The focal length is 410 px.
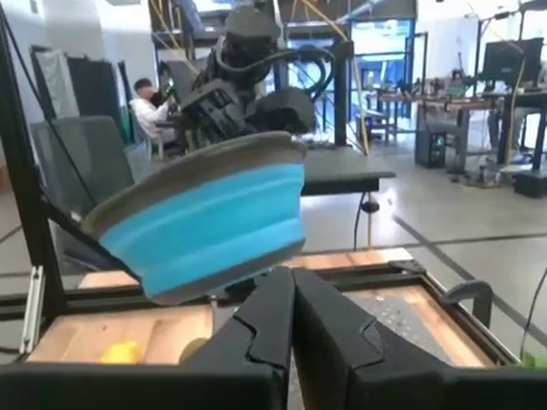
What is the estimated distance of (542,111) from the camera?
4.103 metres

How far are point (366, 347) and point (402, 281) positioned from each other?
80.7 centimetres

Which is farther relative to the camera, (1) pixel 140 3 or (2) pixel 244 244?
(1) pixel 140 3

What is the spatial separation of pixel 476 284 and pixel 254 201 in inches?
23.89

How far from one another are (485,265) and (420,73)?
11.433ft

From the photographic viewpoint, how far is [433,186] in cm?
450.1

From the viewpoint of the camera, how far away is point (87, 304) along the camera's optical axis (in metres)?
0.766

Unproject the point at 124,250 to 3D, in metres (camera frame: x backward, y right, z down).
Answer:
(-0.289, -0.107, 0.033)

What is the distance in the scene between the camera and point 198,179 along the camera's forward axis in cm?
26.0

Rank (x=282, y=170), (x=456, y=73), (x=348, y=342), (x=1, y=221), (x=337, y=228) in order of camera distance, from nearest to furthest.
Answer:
(x=348, y=342), (x=282, y=170), (x=337, y=228), (x=1, y=221), (x=456, y=73)

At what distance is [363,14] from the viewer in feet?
17.776

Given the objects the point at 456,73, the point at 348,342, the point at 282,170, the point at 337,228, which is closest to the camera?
the point at 348,342

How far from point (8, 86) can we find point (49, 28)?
5414 millimetres

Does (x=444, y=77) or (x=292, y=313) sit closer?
(x=292, y=313)

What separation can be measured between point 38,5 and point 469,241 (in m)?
5.491

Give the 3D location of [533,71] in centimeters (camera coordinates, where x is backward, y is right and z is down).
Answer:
(-402.1, 250.4, -128.9)

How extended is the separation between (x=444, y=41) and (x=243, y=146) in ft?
19.312

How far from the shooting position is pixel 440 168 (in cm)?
518.2

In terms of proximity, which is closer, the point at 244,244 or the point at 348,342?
the point at 348,342

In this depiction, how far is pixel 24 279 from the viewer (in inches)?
106.60

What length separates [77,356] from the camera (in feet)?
2.093

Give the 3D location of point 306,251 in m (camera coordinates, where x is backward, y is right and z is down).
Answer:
(-3.054, 0.240, 0.348)

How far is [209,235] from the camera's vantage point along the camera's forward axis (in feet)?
0.888
